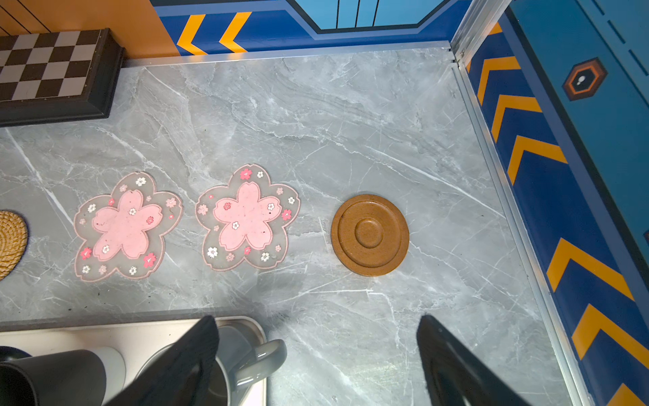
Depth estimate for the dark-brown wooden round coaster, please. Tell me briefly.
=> Measured from the camera, the dark-brown wooden round coaster is 0.32 metres away.
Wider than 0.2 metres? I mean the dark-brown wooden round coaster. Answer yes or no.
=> No
